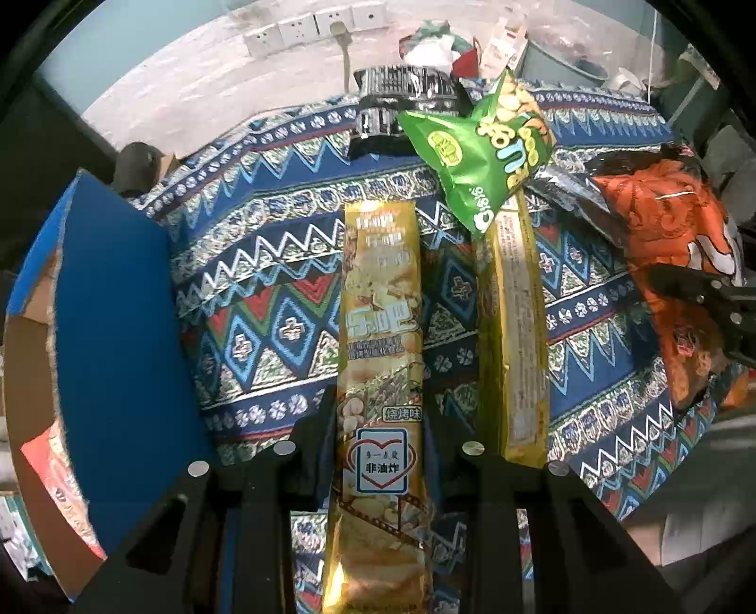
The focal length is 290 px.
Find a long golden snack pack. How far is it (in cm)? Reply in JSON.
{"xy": [376, 561], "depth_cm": 7.5}
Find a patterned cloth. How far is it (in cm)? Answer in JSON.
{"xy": [250, 214], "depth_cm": 17.9}
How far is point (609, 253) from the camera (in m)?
0.18
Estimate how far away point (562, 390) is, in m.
0.16
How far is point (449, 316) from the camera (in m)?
0.17
